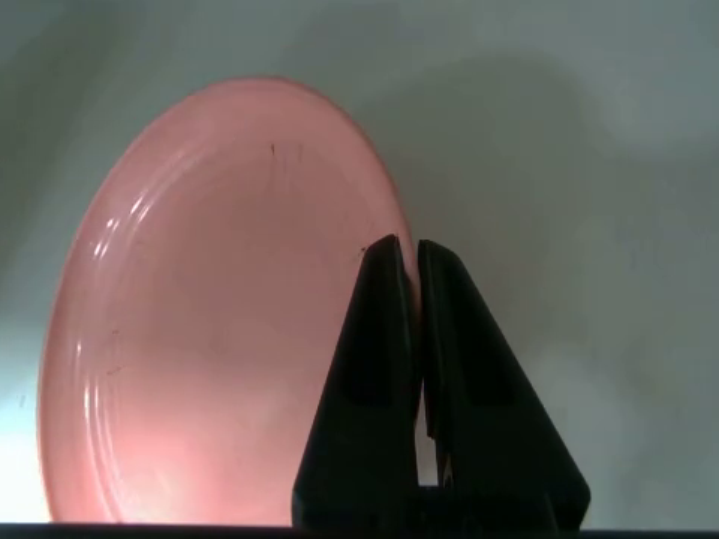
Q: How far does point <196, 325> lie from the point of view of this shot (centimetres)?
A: 18.1 centimetres from the camera.
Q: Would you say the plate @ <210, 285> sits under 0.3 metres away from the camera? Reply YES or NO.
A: YES
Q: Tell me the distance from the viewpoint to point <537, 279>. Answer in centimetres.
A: 16.2 centimetres, roughly.
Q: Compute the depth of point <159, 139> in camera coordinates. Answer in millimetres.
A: Estimated at 181 millimetres.
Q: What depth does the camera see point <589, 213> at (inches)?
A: Its depth is about 6.8 inches.
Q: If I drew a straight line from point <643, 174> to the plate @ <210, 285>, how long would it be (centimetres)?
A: Roughly 16.4 centimetres in a straight line.
